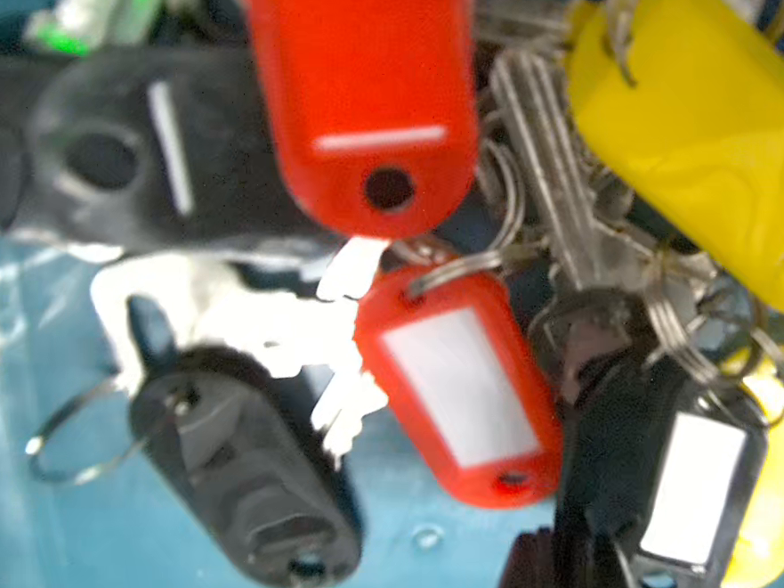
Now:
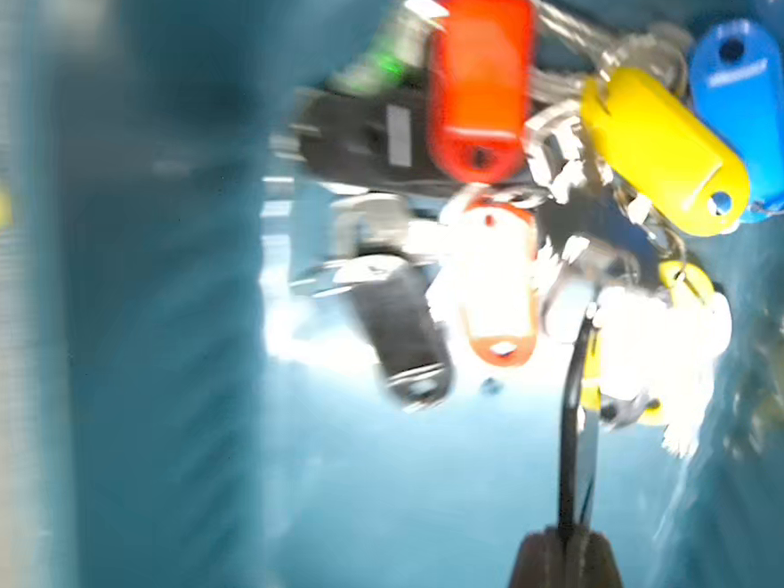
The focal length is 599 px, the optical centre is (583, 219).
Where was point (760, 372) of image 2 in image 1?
out of view
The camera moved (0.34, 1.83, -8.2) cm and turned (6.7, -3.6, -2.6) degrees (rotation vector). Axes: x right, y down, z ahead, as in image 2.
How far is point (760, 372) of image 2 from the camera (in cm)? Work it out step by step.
Same point in image 1: out of view, so can't triangulate
Depth ≈ 17.1 cm
